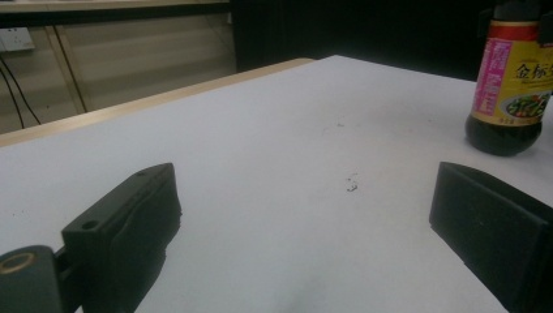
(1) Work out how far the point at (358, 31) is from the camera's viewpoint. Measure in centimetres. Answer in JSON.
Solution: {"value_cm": 80.6}
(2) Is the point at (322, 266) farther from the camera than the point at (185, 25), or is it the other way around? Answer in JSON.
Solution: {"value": "point at (185, 25)"}
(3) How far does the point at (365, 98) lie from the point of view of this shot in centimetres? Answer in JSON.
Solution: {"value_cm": 46.0}
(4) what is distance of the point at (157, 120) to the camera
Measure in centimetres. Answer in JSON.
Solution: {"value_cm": 37.8}
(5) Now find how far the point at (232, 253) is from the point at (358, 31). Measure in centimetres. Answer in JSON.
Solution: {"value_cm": 78.5}
